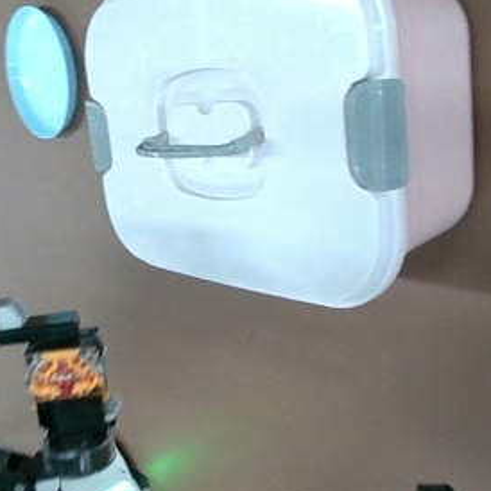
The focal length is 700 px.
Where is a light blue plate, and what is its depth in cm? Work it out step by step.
Position in the image: (40, 51)
Edge pixels: (41, 9), (41, 137)
Span in the image = 137 − 9 = 128 px
Actual span ≈ 18.5 cm
Depth = focal length × actual span / span in the image = 700 × 18.5 / 128 = 101.2 cm
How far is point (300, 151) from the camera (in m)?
0.461
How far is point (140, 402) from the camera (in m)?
1.042
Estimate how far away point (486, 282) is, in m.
0.556
